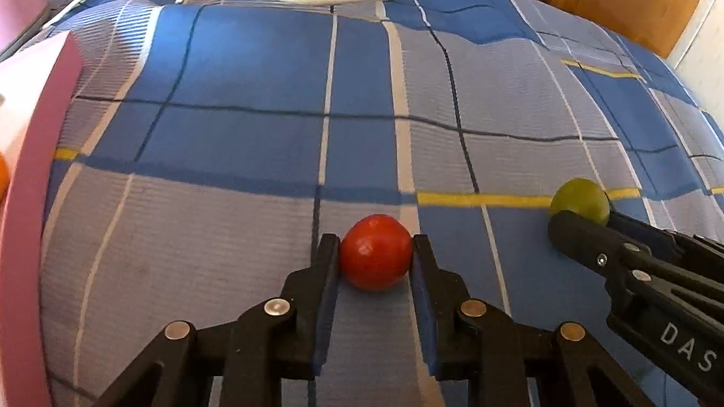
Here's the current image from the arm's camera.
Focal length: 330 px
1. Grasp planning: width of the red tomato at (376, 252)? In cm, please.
2.5
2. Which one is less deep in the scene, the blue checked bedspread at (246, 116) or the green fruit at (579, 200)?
green fruit
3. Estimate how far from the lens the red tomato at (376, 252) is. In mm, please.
105
